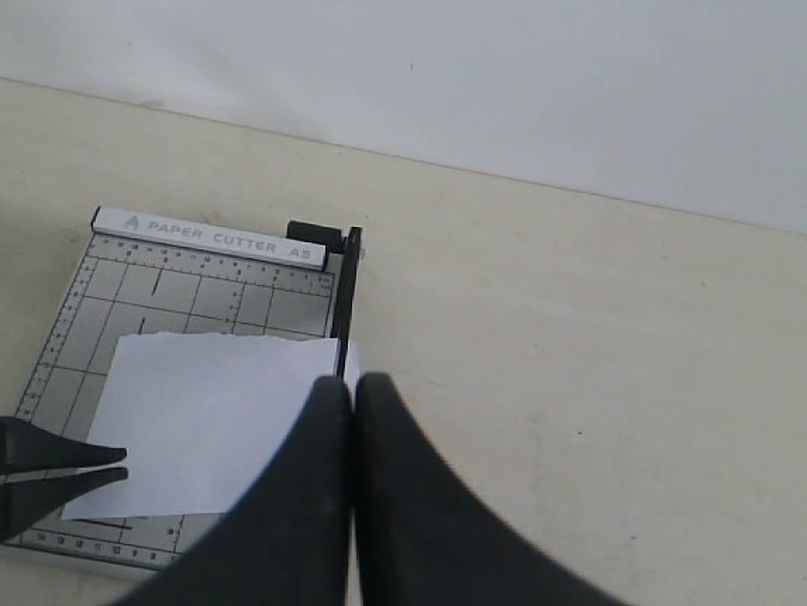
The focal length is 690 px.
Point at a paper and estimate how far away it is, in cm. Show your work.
Pixel: (202, 407)
Edge pixels: (198, 512), (202, 334)
Apparent size = √((202 - 198)² + (512 - 334)²) = 178 px
Real size ≈ 10.8 cm
Depth = focal length · real size / apparent size = 690 · 10.8 / 178 = 41.9 cm
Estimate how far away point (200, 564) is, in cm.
6.7
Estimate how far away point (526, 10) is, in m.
0.470
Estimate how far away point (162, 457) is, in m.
0.408
